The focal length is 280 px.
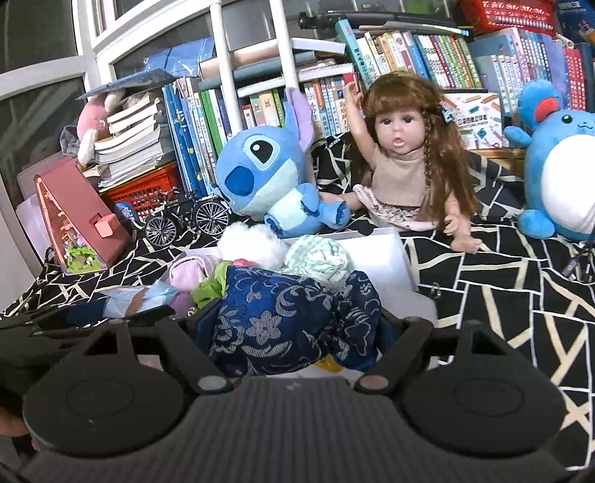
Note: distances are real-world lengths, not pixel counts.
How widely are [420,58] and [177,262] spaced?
511 mm

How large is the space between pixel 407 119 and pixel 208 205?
1.190 ft

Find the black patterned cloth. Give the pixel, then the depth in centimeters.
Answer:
[502,289], 23.3 centimeters

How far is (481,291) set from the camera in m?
0.24

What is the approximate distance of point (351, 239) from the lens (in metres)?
0.34

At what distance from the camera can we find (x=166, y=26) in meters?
0.52

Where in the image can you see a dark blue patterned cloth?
[283, 319]

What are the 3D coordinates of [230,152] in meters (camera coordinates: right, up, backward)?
(-0.090, 0.120, -0.372)

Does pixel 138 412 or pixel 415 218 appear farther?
pixel 415 218

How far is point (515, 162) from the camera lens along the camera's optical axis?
0.35 metres

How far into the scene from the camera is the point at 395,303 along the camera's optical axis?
170mm

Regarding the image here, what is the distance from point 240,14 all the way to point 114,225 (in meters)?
0.61

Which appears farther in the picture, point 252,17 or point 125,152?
point 252,17

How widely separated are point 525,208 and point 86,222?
798 millimetres

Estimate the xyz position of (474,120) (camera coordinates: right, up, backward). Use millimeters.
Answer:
(299, 196, -358)

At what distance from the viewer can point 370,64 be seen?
403 mm

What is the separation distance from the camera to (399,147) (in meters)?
0.32

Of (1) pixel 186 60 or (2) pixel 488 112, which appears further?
(1) pixel 186 60

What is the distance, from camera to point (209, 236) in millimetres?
506
